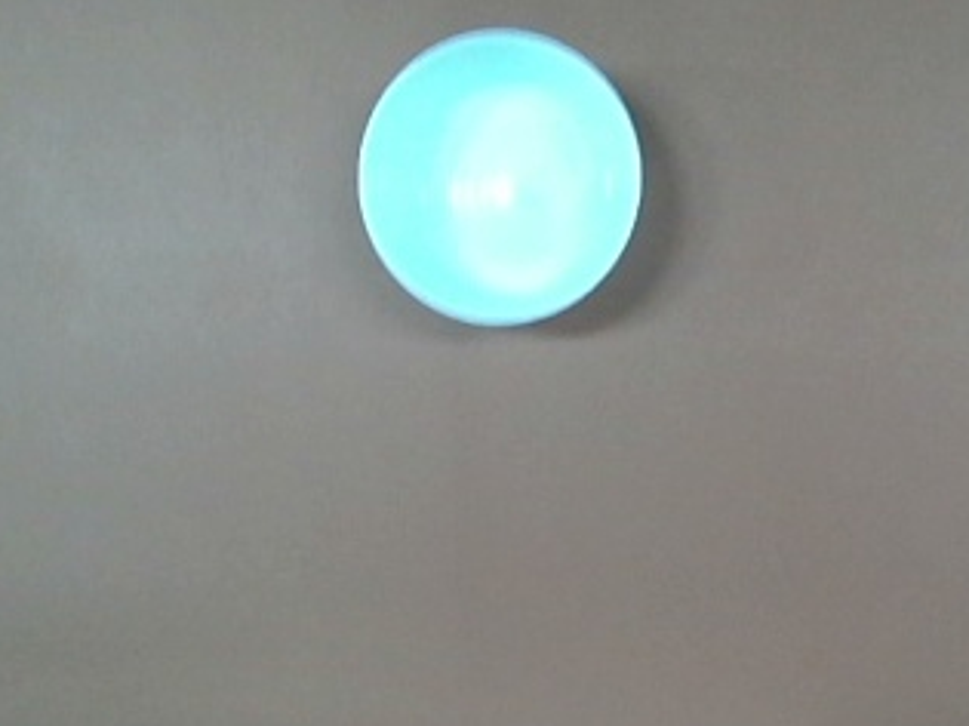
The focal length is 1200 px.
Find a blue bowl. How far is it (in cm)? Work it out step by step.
Position in the image: (502, 155)
Opposite edges: (501, 29), (501, 324)
Size in pixels = 324 - 29 = 295 px
Physical size ~ 12.5 cm
Depth = focal length * physical size / size in pixels = 1200 * 12.5 / 295 = 50.8 cm
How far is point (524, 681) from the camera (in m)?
0.56
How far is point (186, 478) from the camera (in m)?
0.56
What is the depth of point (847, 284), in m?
0.53
